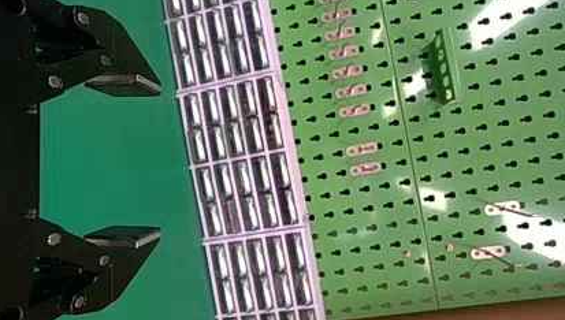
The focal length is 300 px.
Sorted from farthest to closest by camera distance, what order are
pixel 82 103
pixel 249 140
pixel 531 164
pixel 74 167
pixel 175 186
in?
pixel 531 164, pixel 249 140, pixel 175 186, pixel 82 103, pixel 74 167

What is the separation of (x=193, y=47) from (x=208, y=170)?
0.887 feet

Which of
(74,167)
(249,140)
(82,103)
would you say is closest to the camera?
(74,167)

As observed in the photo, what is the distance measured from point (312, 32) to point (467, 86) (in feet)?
1.323

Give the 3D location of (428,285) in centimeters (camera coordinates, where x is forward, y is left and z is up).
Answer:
(71.7, -36.2, -30.9)

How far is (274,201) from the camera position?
62.2 centimetres

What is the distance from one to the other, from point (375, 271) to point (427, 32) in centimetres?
60.8

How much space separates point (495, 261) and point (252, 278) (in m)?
0.580

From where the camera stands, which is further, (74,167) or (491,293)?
(491,293)

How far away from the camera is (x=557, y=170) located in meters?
0.670

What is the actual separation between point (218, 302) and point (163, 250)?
0.669 ft

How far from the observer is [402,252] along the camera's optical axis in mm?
726

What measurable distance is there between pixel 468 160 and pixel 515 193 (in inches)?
5.14

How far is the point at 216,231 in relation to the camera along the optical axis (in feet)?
2.097

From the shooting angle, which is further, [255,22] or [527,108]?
[527,108]

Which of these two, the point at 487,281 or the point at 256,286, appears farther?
the point at 487,281

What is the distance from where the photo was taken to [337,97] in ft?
2.460

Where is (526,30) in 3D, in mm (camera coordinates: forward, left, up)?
(680, -573, 305)

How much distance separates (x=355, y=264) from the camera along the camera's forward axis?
2.443 feet

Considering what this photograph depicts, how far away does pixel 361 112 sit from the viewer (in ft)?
2.430

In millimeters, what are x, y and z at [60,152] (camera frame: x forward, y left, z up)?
(357, 267, 9)

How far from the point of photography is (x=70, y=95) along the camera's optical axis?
38.4 centimetres

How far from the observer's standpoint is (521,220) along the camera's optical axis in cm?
68.4
